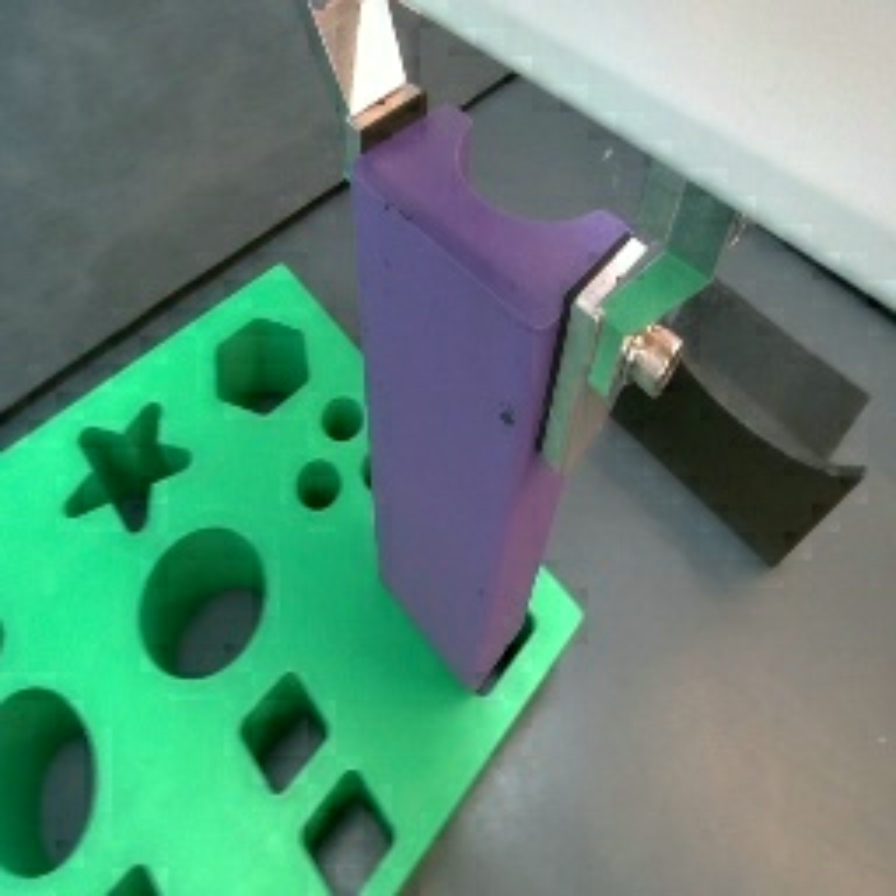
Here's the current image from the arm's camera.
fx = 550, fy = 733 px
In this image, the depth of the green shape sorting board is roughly 269 millimetres.
